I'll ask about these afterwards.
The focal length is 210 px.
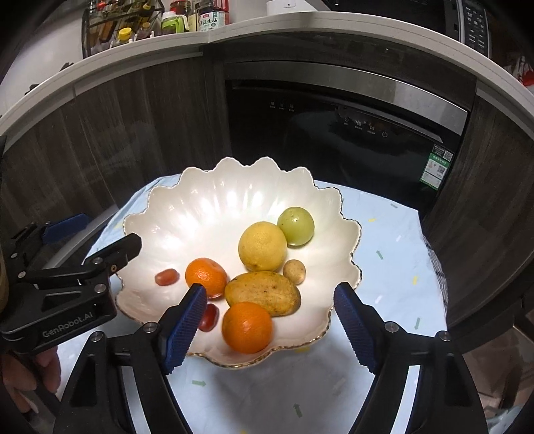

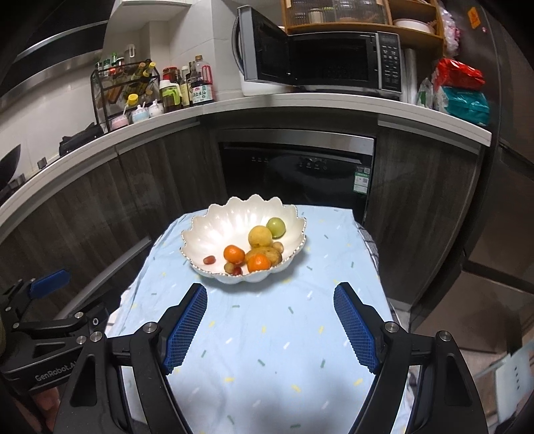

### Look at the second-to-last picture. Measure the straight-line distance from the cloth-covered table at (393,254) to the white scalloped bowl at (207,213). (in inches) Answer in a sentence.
My estimate is 11.1 inches.

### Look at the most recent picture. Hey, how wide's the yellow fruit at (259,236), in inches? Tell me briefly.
2.1 inches or so.

